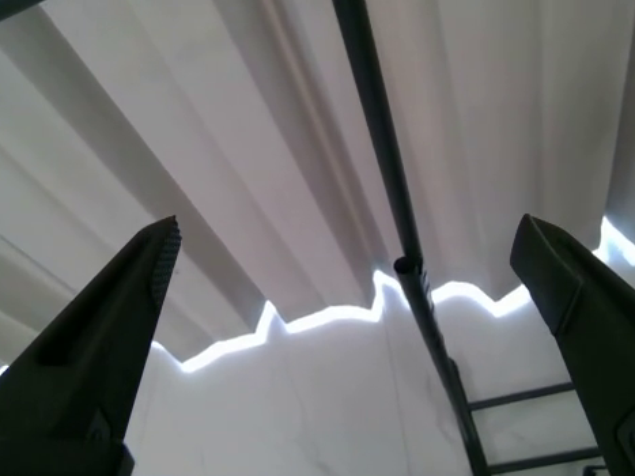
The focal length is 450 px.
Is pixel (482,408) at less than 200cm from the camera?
Yes
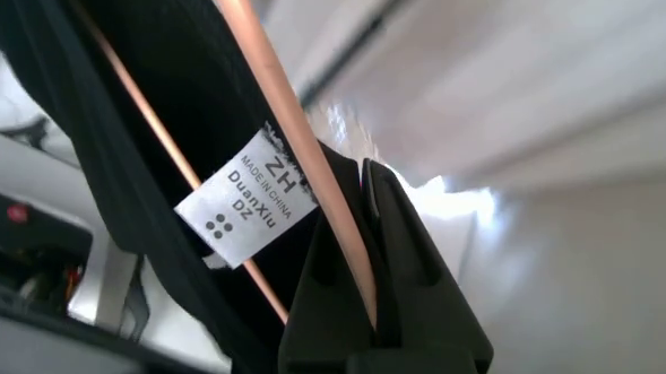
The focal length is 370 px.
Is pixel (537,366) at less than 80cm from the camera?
No
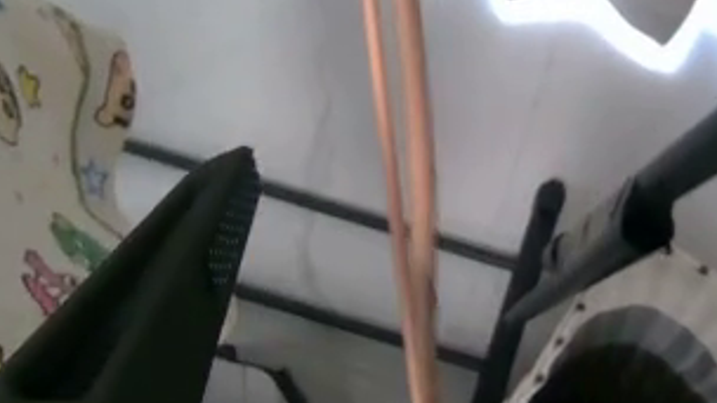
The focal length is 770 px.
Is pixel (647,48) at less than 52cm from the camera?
No
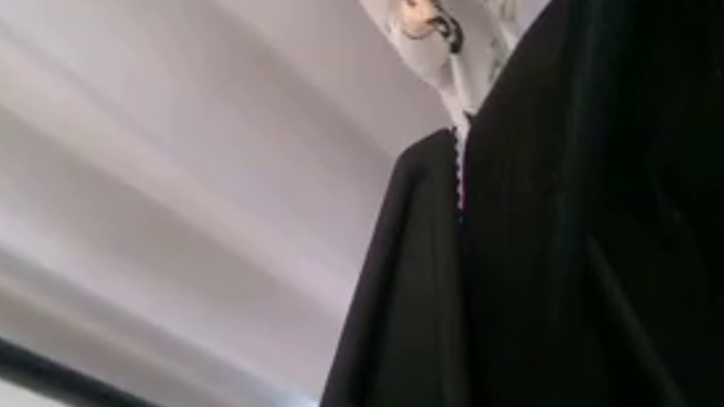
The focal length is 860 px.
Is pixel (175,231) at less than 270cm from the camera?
Yes
